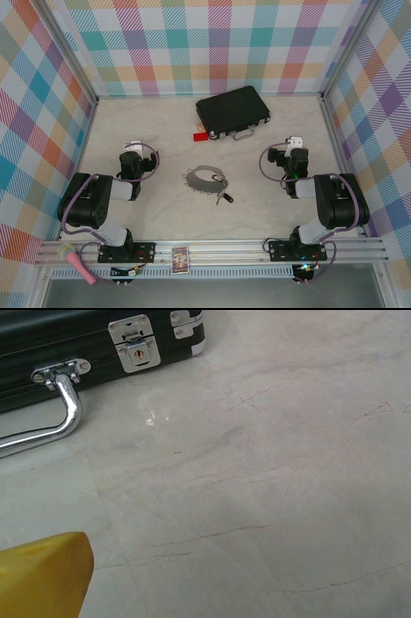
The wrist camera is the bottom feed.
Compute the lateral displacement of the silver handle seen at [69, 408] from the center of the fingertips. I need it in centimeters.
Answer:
11.8 cm left
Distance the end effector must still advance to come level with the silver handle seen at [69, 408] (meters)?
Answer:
0.124 m
